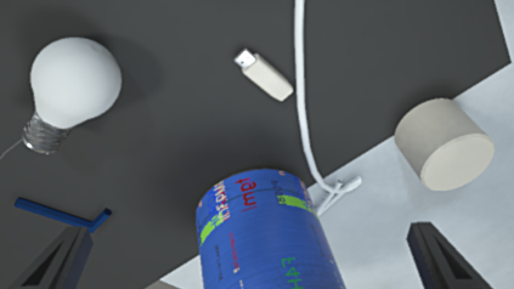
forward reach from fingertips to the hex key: 7.8 cm
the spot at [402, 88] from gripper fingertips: 14.7 cm
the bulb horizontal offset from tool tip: Left by 6.8 cm
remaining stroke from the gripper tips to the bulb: 5.1 cm
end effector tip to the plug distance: 9.3 cm
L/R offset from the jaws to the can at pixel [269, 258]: Right by 0.7 cm
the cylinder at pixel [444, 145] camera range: 22.0 cm
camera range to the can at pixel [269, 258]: 19.7 cm
